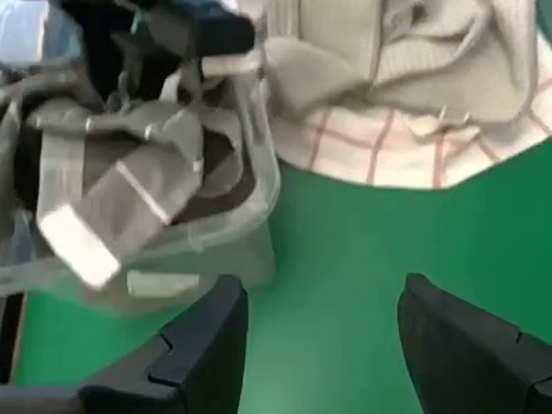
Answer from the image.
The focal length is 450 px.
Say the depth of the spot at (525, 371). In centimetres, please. 6.0 centimetres from the camera.
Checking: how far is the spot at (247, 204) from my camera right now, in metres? It's about 0.237 metres away.
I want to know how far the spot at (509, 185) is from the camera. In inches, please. Maybe 14.8 inches.
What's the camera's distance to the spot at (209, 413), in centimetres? 6.9 centimetres, roughly.
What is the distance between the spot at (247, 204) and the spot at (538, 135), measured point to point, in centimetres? roughly 29.8 centimetres
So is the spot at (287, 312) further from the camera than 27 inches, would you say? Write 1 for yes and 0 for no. 0
